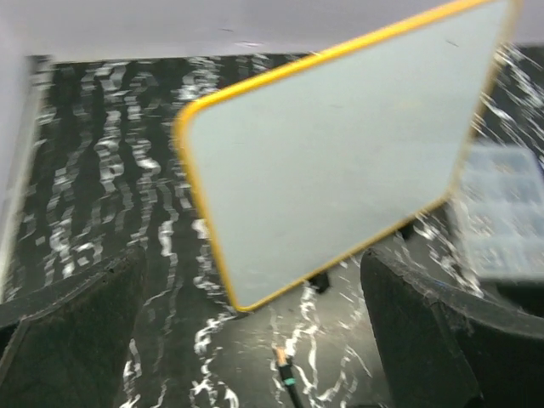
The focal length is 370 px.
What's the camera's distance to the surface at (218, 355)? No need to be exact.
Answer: 43cm
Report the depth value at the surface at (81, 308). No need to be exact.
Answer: 9cm
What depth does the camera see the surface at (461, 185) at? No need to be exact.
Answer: 53cm
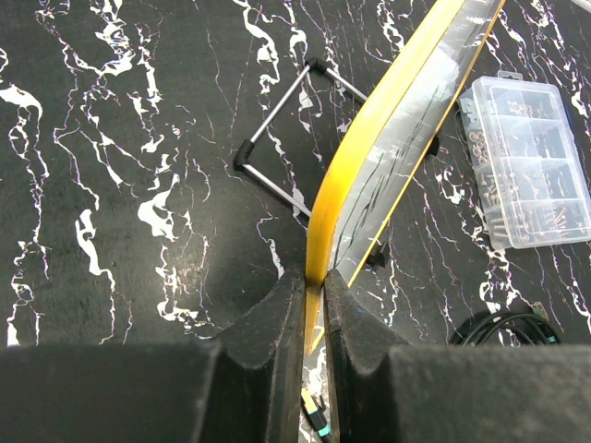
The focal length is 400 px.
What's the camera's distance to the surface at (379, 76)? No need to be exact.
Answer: 45cm
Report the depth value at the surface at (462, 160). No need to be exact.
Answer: 46cm
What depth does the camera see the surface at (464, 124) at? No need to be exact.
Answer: 47cm
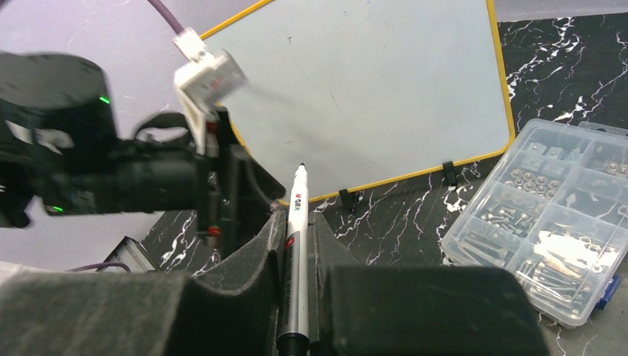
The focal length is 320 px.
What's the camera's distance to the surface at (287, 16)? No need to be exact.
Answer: 37cm
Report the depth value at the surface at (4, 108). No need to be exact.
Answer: 18cm
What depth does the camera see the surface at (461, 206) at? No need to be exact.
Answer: 41cm
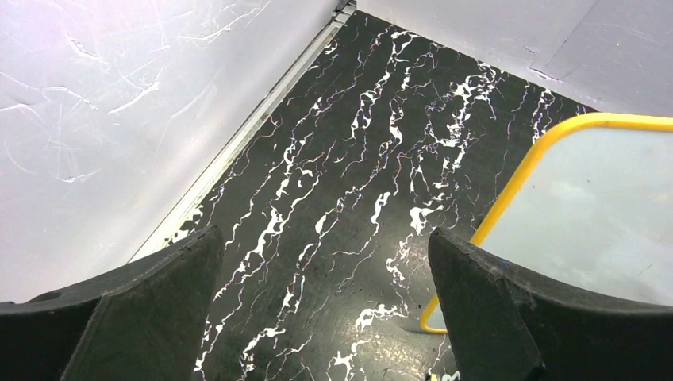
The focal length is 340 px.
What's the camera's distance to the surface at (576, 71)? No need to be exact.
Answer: 57cm
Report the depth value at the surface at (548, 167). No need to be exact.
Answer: 20cm
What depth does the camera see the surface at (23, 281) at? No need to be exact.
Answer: 31cm
